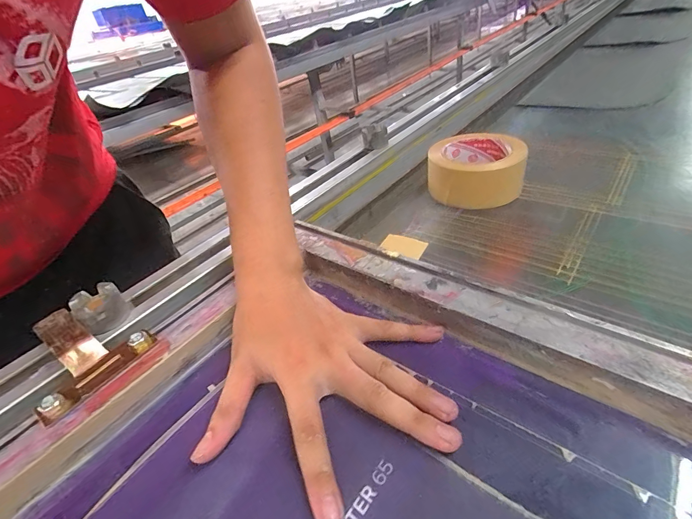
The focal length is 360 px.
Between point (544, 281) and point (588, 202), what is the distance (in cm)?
14.8

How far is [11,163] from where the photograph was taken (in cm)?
22.0

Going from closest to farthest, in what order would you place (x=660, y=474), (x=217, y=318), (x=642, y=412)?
(x=660, y=474) < (x=642, y=412) < (x=217, y=318)

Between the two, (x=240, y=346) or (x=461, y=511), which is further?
(x=240, y=346)

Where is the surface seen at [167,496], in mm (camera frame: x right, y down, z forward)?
(-110, 146, 224)

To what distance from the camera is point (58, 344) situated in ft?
0.899

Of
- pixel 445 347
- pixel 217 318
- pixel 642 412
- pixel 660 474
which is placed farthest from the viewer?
pixel 217 318

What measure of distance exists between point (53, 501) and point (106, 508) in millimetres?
39

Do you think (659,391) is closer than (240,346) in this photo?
Yes

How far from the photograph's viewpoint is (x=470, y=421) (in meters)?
0.229

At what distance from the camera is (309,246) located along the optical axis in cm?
36.5

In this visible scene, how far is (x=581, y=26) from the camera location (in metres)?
1.133

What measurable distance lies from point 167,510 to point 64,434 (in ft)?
0.278

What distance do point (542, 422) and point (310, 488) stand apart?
144mm

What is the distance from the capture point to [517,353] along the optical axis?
250 millimetres

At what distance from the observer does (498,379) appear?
0.247 m

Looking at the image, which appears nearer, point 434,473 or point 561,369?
point 434,473

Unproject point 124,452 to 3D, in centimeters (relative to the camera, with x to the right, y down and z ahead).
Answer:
(-15.1, 13.1, 24.7)

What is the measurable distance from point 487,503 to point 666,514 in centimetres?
8.2

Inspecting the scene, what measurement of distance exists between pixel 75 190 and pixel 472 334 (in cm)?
36.8

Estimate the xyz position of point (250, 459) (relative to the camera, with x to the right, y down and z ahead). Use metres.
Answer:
(-0.062, 0.129, 0.233)

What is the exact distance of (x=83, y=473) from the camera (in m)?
0.239

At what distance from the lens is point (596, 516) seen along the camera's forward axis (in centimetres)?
18.1
